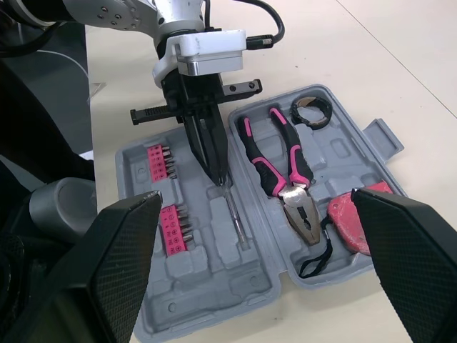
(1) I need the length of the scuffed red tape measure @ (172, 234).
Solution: ~4.4 centimetres
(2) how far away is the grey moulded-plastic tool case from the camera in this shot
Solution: ~23.3 centimetres
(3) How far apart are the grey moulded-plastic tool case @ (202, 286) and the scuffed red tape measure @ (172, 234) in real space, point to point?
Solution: ~5.2 centimetres
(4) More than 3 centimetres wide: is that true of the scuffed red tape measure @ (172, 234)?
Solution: nope
